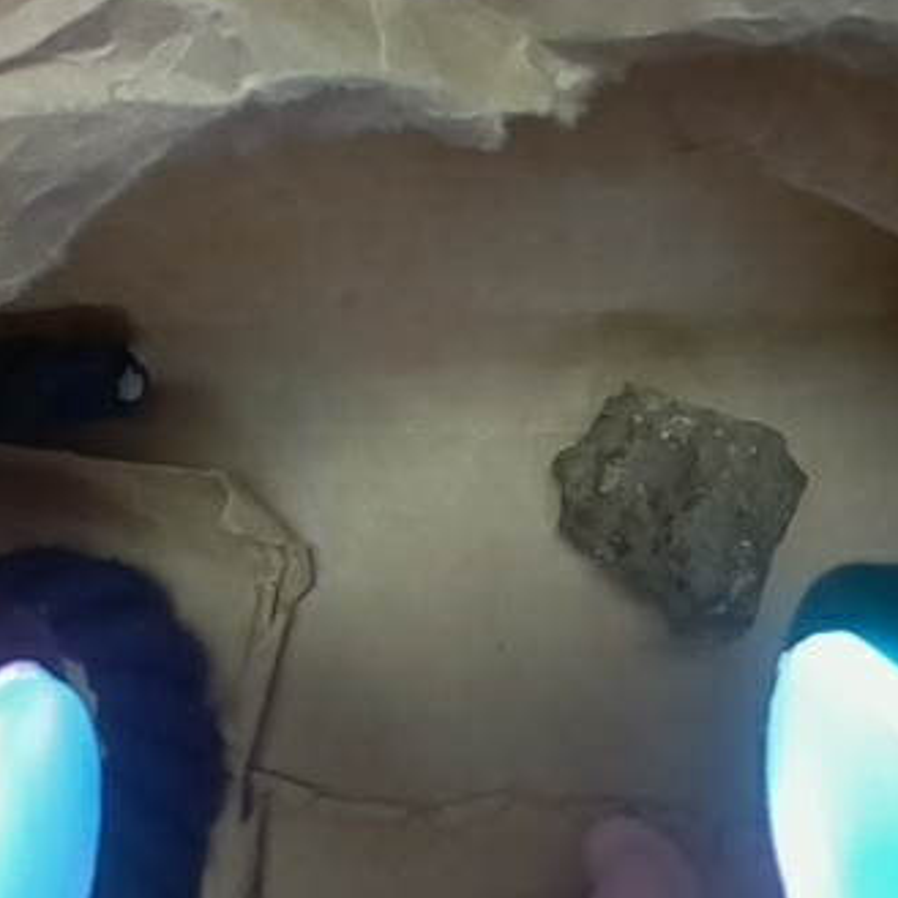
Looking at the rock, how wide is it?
around 1.3 in
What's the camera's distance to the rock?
around 5.0 in
